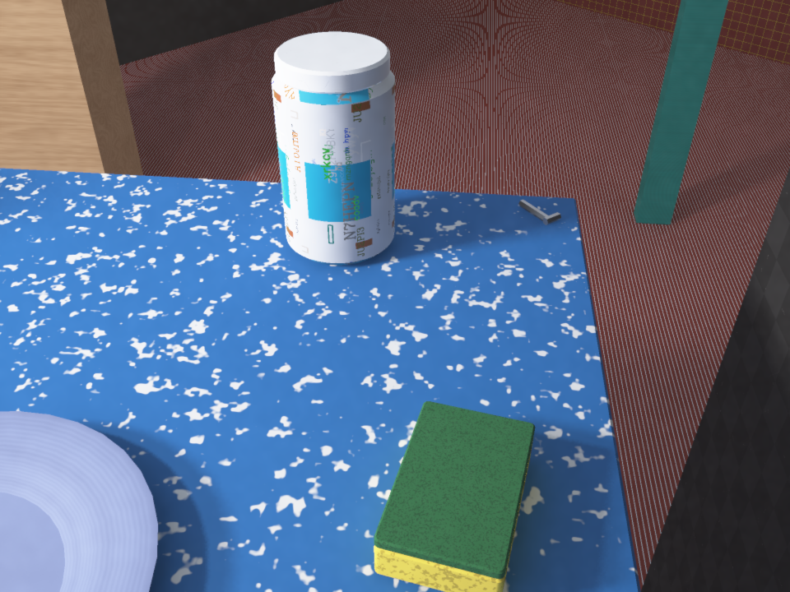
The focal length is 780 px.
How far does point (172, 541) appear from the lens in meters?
0.395

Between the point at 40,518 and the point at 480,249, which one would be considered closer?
the point at 40,518

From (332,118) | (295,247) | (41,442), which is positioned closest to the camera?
(41,442)

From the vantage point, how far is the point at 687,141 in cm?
202.6

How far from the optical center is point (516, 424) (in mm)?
422

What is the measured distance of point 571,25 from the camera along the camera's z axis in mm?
3490

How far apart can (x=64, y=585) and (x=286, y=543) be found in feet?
0.346

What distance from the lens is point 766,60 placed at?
10.402 feet

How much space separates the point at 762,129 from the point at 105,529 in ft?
9.055

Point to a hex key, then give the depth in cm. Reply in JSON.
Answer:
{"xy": [539, 213], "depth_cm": 63.6}

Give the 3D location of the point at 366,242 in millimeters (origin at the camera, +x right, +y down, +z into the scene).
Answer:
(-21, -39, 574)

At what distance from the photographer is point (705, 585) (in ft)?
2.556

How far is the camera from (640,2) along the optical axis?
3.458 m

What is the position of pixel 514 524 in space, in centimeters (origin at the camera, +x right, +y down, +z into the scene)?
(5.7, 10.9, 37.2)

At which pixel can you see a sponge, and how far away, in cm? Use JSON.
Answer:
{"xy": [455, 501], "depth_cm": 38.1}

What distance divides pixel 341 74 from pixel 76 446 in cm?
27.1

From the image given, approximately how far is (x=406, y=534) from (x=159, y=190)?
0.423 metres

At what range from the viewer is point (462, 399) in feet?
1.561

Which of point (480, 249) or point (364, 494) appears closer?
point (364, 494)
